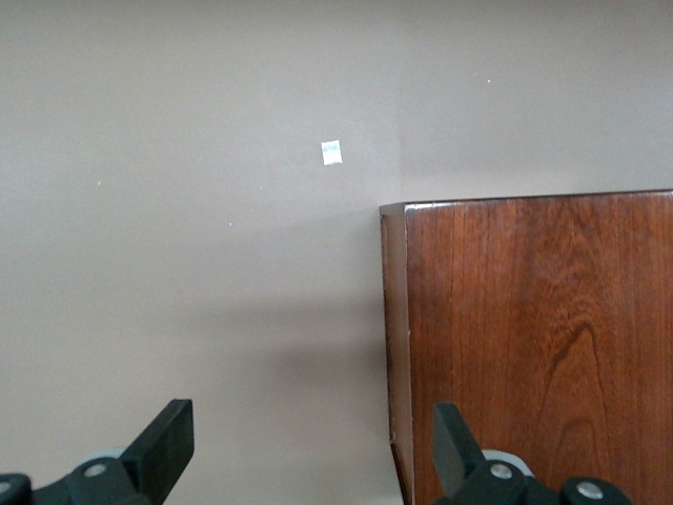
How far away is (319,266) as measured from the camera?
1.838 ft

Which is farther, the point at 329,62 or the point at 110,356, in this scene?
the point at 110,356

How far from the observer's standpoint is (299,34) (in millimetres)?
529

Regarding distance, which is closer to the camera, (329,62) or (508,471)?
(508,471)

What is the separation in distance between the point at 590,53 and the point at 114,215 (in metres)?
0.673

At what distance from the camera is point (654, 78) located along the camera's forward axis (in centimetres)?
53.8

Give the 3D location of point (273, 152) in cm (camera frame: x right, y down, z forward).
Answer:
(-8.8, -14.0, 54.5)

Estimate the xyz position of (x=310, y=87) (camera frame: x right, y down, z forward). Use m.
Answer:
(-0.038, -0.223, 0.537)

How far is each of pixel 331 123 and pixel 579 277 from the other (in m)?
0.349

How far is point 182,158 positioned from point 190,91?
0.089 m

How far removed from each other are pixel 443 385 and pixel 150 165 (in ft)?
1.500

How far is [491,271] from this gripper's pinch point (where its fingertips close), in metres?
0.238

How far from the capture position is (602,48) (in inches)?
21.02

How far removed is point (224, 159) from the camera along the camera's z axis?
0.545m

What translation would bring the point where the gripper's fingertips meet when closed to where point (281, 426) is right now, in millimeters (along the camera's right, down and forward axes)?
(-74, 181, 418)

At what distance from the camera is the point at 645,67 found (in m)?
0.537

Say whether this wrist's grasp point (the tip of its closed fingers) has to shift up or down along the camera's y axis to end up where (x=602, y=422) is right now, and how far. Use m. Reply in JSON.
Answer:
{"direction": "down", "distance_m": 0.087}

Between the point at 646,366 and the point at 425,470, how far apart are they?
0.717 feet

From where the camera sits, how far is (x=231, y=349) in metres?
0.570

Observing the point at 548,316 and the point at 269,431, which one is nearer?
the point at 548,316

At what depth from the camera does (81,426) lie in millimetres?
579

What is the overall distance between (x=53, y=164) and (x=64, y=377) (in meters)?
0.296

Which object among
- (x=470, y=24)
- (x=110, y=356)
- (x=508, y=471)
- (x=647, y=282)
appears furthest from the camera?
(x=110, y=356)

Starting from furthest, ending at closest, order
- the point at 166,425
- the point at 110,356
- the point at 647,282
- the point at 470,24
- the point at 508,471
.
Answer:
the point at 110,356 > the point at 470,24 > the point at 647,282 > the point at 166,425 > the point at 508,471

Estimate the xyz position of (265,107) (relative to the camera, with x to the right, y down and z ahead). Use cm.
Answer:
(-9.8, -19.8, 53.8)

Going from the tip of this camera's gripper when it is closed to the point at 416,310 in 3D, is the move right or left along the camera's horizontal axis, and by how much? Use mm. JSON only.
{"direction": "right", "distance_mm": 77}

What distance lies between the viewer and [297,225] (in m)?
0.555
